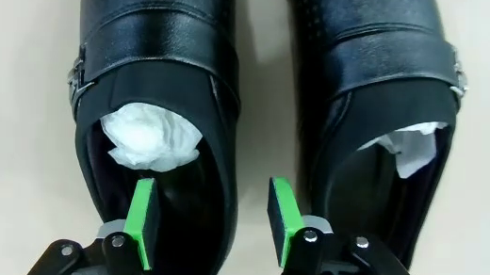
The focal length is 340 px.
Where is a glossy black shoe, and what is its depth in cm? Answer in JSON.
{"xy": [157, 47], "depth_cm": 12.7}
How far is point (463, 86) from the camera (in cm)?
12.3
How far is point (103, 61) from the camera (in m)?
0.131
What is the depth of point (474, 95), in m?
0.203
